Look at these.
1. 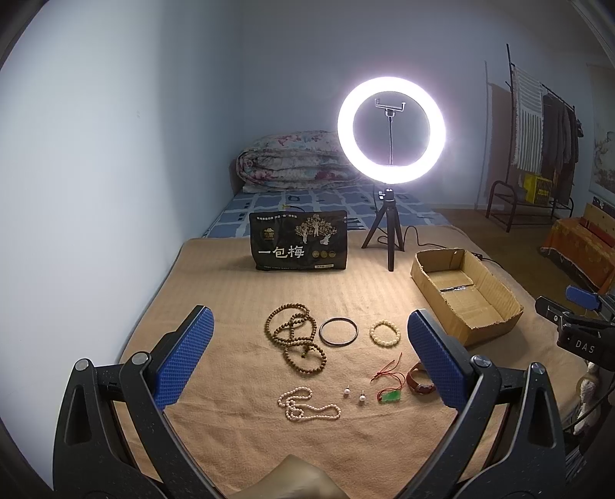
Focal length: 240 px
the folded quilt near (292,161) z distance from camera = 1.24m
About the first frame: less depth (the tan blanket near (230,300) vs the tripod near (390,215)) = the tan blanket
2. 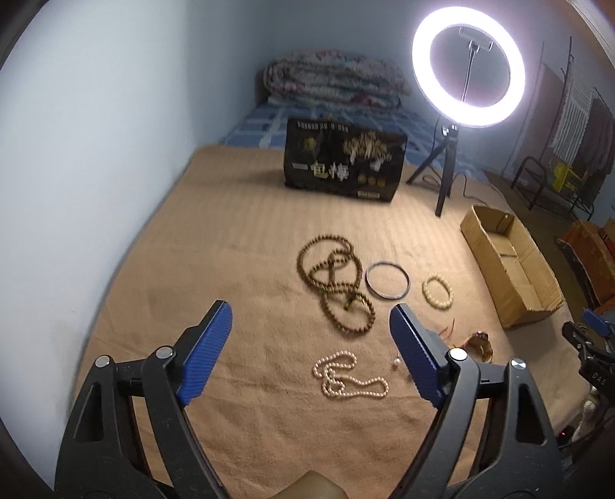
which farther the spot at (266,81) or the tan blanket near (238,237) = the spot at (266,81)
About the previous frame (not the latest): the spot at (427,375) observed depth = 0.30m
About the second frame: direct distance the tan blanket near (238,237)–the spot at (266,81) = 0.94m
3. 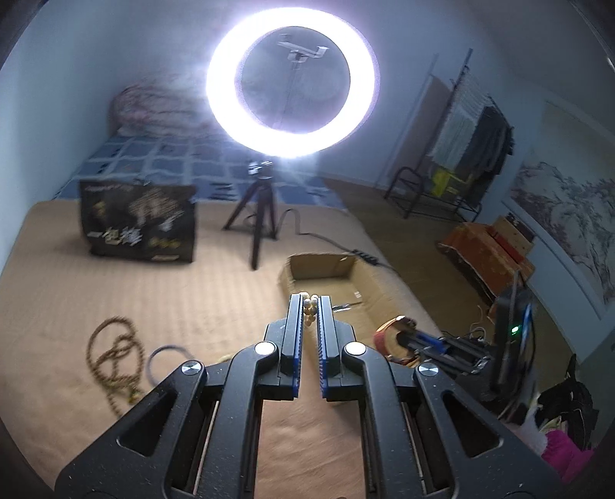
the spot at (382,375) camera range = 0.06m
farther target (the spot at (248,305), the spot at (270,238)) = the spot at (270,238)
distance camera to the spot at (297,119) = 0.35m
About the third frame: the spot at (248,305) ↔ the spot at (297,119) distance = 0.32m
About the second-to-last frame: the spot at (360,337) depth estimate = 0.27m
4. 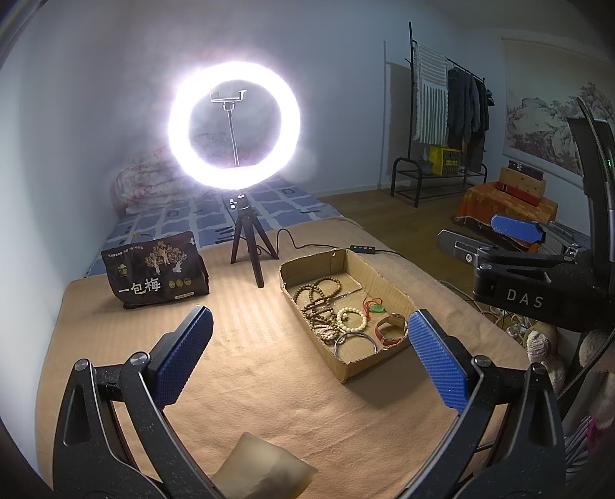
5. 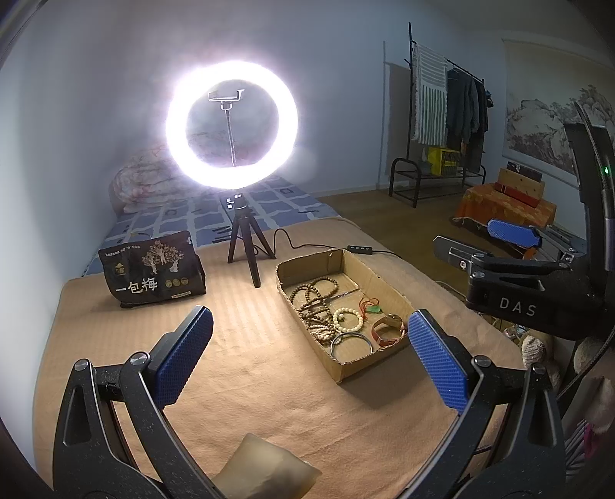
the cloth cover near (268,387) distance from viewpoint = 0.30m
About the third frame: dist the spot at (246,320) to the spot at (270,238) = 0.23m
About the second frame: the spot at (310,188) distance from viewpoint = 0.48m
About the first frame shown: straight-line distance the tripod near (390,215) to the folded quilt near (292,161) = 0.82m
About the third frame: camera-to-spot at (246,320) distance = 0.35m
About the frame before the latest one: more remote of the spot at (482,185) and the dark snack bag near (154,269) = the spot at (482,185)
